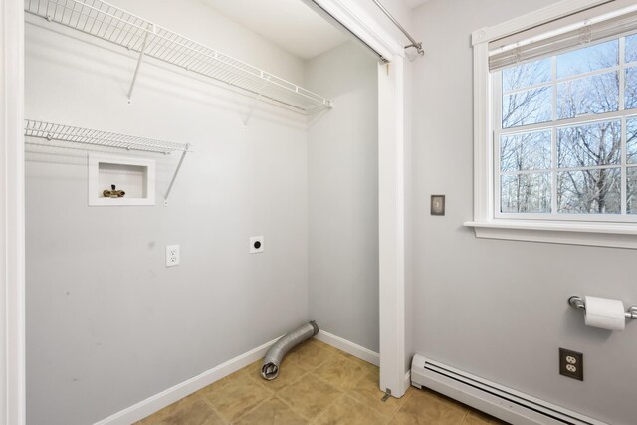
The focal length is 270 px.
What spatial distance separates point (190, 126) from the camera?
170cm

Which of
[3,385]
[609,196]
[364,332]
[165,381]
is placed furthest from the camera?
[364,332]

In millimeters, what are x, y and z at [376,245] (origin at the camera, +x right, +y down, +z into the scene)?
(442, 249, 2043)

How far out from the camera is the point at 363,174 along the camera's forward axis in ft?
6.86

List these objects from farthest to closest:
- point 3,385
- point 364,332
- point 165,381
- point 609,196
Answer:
point 364,332, point 165,381, point 609,196, point 3,385

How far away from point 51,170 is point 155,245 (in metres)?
0.58

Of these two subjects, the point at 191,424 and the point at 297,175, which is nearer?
the point at 191,424

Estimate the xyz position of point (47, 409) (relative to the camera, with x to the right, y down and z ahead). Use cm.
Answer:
(-126, 92, 125)

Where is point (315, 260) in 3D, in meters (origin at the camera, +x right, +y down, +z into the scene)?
(-0.03, 0.43, 2.44)

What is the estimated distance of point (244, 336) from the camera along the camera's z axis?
2008 mm

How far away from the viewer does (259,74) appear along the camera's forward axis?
200 centimetres

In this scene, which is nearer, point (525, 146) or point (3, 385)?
point (3, 385)

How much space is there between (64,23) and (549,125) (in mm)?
2492

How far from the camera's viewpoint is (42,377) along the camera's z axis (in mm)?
1237

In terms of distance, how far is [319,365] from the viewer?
2021 mm

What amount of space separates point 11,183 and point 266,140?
66.1 inches

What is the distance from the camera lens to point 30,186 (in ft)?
3.92

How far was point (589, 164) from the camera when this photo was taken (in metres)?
1.38

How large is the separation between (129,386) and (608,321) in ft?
7.82

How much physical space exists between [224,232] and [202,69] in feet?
3.51

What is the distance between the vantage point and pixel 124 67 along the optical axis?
1438 millimetres

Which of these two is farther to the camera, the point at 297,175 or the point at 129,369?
the point at 297,175

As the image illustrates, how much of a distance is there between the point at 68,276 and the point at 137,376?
68cm
